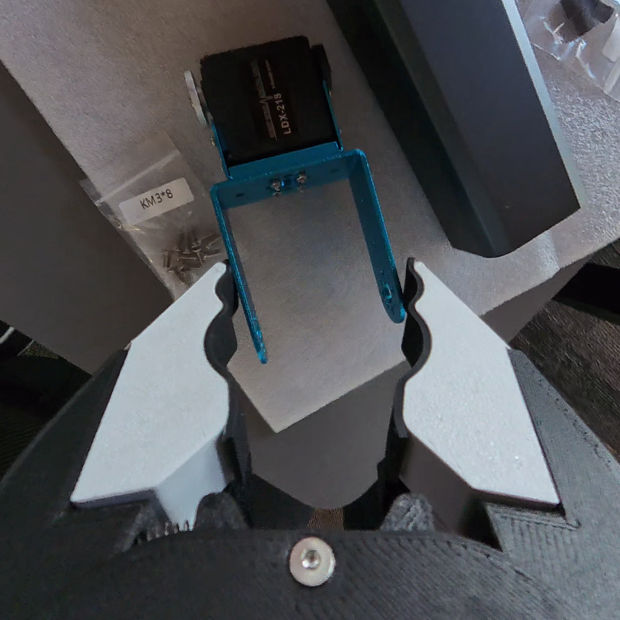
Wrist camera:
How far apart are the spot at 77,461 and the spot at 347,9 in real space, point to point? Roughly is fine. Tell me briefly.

The distance of the spot at 77,461 from the spot at 347,9 is about 16 centimetres.

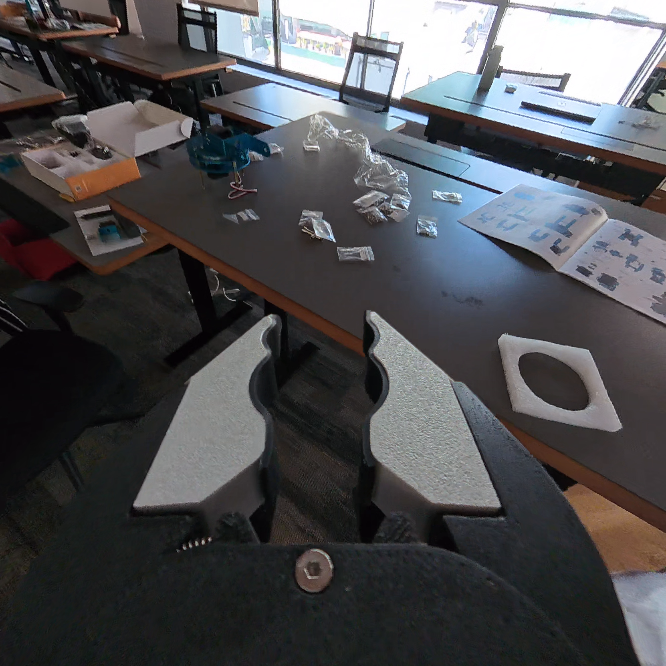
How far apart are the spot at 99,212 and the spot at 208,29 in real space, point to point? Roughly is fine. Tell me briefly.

The distance of the spot at 99,212 from the spot at 208,29 is about 264 centimetres.

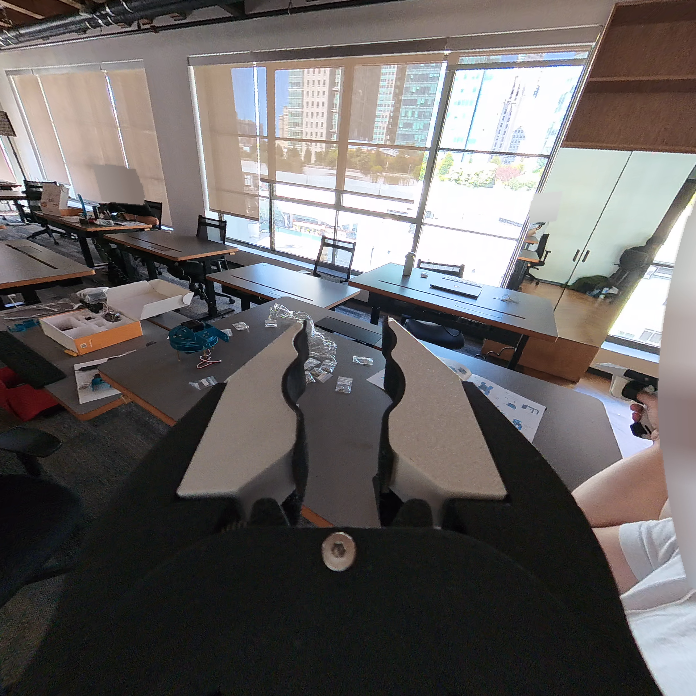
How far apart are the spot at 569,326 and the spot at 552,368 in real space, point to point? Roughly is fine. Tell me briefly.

The distance of the spot at 569,326 from the spot at 552,368 is about 47 centimetres.

